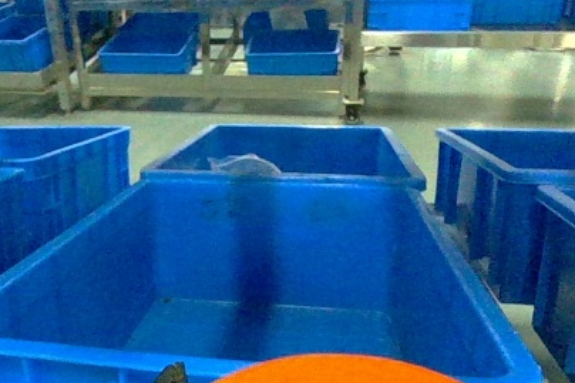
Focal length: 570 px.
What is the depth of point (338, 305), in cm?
70.1
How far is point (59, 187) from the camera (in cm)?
86.6
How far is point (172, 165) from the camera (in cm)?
80.5
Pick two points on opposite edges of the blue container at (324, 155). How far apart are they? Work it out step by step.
True size ≈ 34.1 cm
Edge pixels: (176, 149), (409, 159)
Size in the image = sqrt((409 - 176)^2 + (159 - 149)^2) = 233 px
